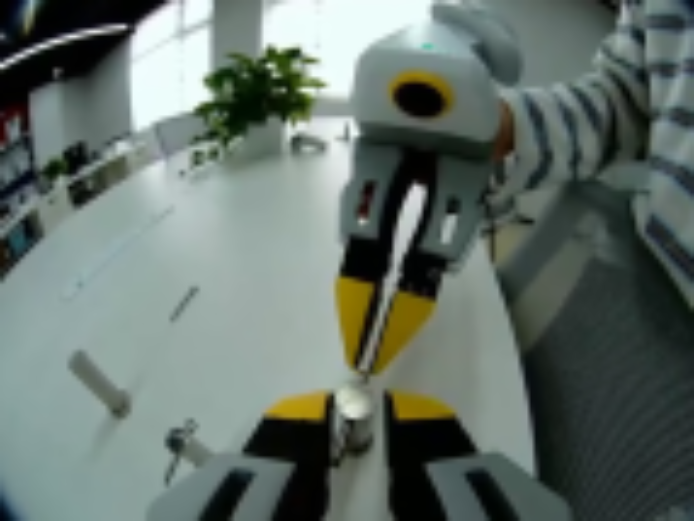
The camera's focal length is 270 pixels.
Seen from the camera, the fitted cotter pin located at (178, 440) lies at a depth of 3.4 inches.
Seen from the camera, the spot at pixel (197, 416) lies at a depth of 6.0 inches.
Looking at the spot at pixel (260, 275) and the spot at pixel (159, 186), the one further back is the spot at pixel (159, 186).
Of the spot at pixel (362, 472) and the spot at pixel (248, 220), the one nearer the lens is the spot at pixel (362, 472).
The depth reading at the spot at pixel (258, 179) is 22.5 inches.
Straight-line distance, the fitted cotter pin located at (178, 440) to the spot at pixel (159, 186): 29.6 inches.
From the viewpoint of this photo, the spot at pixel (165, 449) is 4.9 inches away.
